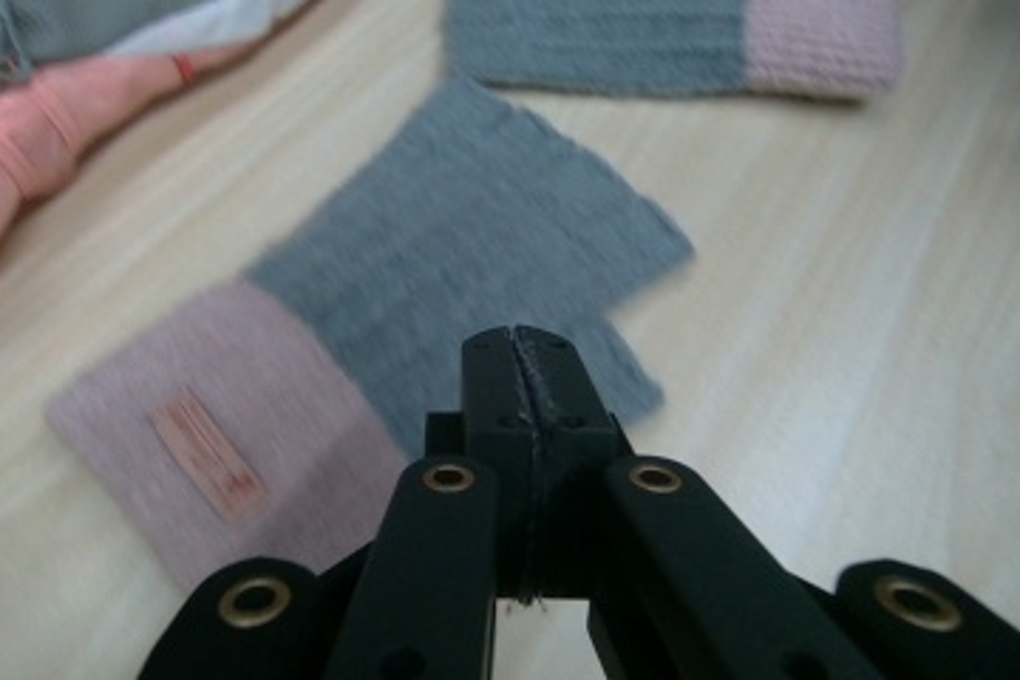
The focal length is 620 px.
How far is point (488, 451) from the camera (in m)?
0.078
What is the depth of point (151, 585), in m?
0.137
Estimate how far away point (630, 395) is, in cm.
16.2
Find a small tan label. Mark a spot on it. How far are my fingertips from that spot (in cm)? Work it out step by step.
Where the fingertips would meet: at (511, 381), depth ≈ 11.4 cm
Small tan label: at (202, 449), depth ≈ 15.1 cm
Forward = object depth − fingertip depth = 15.1 − 11.4 = 3.7 cm
Right of the fingertips ≈ -7.3 cm
Down from the fingertips ≈ 1.9 cm
Straight-line distance = √(forward² + right² + down²) = √(3.7² + (-7.3)² + 1.9²) = 8.4 cm
